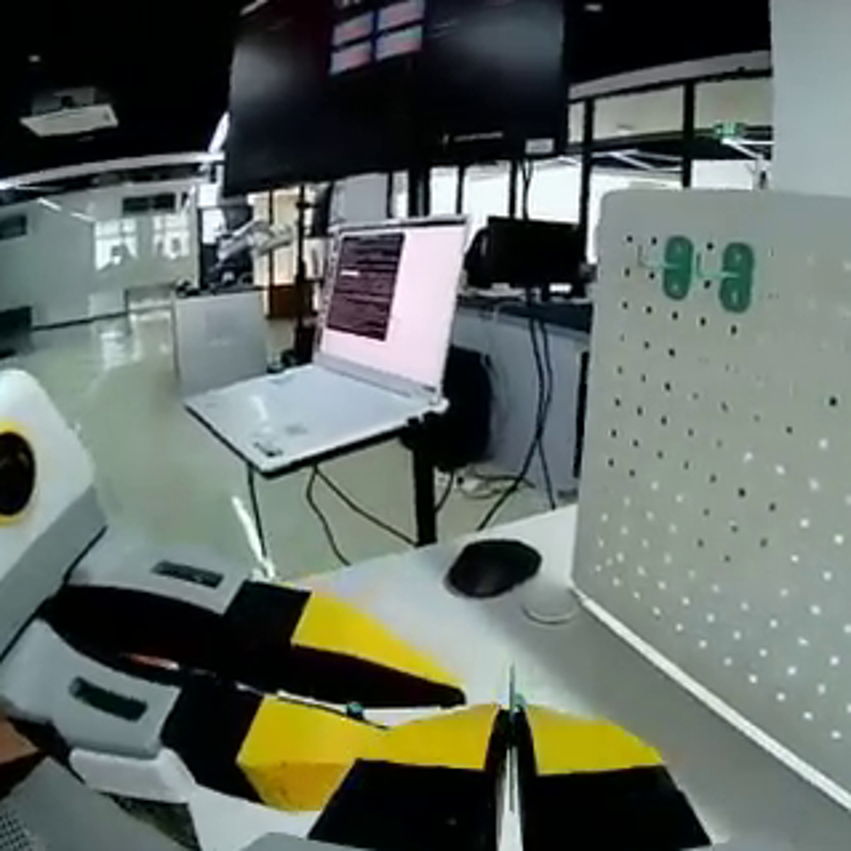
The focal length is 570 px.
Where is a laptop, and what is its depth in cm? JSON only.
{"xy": [353, 337], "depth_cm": 83.9}
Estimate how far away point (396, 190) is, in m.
3.782
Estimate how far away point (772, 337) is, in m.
0.307
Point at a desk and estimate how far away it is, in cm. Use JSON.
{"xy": [414, 588], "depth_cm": 54.0}
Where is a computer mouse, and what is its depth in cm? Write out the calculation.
Pixel: (492, 566)
Opposite edges: (452, 568), (540, 568)
Span in pixels = 540 - 452 = 88 px
Actual span ≈ 8.9 cm
Depth = focal length · actual span / span in pixels = 570 · 8.9 / 88 = 57.6 cm
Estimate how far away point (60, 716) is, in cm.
9.5
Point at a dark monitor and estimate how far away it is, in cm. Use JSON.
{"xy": [398, 41], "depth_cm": 54.9}
